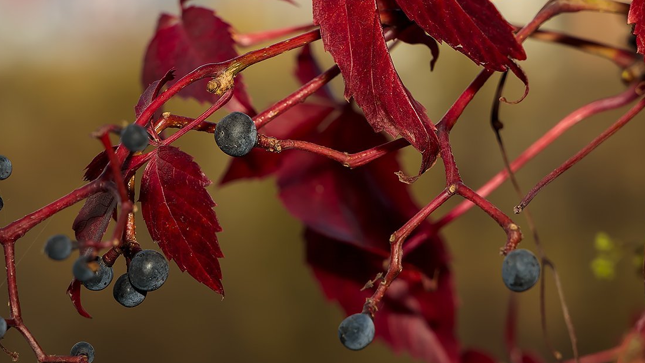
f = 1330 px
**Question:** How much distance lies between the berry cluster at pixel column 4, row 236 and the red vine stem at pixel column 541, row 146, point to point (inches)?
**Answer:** They're about 5.1 inches apart.

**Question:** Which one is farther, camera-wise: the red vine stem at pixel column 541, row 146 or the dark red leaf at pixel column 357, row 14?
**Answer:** The red vine stem is further.

